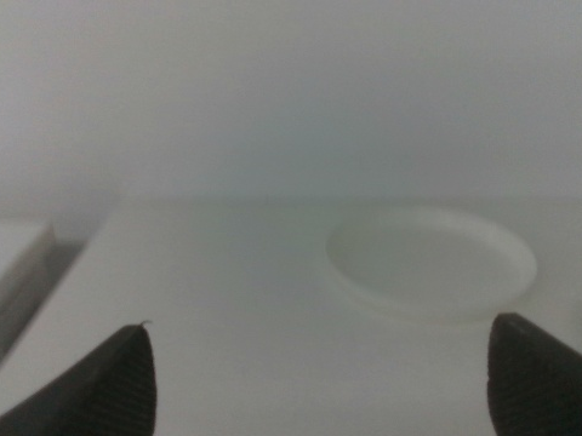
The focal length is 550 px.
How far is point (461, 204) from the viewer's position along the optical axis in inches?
24.19

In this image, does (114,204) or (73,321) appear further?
(114,204)

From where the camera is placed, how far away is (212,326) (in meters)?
0.422

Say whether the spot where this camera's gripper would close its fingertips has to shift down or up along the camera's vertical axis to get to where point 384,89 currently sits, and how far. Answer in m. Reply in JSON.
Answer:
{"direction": "up", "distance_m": 0.166}

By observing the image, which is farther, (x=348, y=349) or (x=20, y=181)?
(x=20, y=181)

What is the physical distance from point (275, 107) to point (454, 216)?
0.723ft

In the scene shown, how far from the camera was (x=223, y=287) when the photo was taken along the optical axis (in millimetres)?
470

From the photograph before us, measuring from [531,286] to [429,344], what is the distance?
0.127m

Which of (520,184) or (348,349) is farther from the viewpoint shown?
(520,184)

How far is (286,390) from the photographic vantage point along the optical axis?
35.9 cm

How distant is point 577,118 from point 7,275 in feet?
1.948

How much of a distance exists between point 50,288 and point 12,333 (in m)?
0.077

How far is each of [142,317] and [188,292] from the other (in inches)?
1.79

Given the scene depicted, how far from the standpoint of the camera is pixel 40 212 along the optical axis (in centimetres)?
65.8

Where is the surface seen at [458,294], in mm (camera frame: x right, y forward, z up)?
(140, 452, -64)

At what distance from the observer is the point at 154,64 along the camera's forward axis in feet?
1.888

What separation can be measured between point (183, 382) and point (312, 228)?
9.43 inches

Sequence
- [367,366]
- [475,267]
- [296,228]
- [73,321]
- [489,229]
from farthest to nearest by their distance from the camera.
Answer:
[296,228]
[489,229]
[475,267]
[73,321]
[367,366]

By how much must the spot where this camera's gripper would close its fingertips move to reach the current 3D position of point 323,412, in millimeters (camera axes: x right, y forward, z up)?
(12, 224, -92)

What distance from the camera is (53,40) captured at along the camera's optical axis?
56.8 centimetres

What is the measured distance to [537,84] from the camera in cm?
57.5

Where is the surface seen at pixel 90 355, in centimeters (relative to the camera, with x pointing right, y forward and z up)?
(-3.6, 10.2, -2.5)

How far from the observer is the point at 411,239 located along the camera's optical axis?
0.536 metres

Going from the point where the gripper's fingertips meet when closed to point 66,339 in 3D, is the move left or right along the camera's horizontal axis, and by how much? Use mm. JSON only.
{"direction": "left", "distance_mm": 173}

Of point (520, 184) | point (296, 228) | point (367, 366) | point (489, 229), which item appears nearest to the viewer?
point (367, 366)

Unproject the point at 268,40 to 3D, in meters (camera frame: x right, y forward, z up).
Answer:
(-0.023, 0.561, 0.181)

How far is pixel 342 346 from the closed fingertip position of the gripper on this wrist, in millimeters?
287
